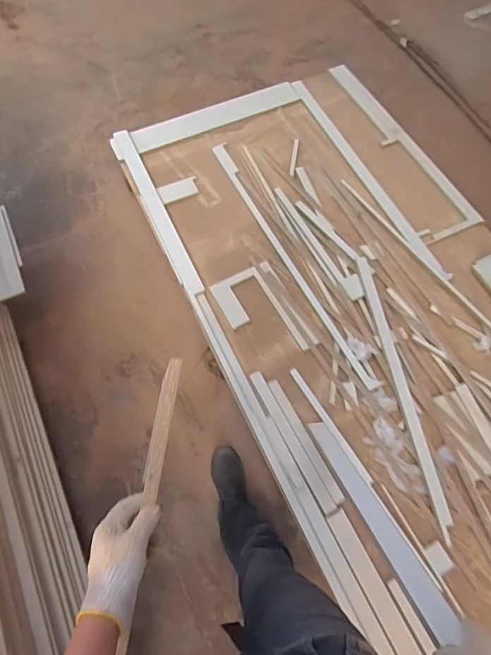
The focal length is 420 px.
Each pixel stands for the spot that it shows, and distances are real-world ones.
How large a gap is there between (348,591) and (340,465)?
17.09 inches

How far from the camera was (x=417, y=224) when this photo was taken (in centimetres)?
169.5

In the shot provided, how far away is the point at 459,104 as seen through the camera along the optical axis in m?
2.06

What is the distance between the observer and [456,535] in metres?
1.21

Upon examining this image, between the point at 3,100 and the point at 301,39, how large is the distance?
1554 mm

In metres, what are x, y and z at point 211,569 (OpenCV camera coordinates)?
(-0.103, 0.741, 1.303)

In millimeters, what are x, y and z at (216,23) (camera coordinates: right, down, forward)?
(-156, -1655, 2314)

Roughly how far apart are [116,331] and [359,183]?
114.4 centimetres

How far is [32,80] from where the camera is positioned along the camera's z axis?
213.5 centimetres

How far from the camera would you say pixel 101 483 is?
139.2 cm

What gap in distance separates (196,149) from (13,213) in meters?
0.81

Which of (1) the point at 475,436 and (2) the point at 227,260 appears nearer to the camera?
(1) the point at 475,436

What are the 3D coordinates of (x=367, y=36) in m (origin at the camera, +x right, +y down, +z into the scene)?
(0.651, -1.548, 2.260)

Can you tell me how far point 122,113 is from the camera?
6.676 ft

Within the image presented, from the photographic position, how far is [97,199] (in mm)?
1845

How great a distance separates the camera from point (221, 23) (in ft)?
7.58

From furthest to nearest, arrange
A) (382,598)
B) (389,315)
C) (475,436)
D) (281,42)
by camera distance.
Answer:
(281,42) → (389,315) → (475,436) → (382,598)

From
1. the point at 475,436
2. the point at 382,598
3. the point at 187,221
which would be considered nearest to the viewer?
the point at 382,598

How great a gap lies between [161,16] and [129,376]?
206.6cm

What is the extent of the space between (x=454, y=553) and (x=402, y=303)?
2.541 ft

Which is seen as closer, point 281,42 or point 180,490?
point 180,490

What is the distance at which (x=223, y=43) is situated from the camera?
7.341 feet

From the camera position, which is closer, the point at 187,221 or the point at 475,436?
the point at 475,436
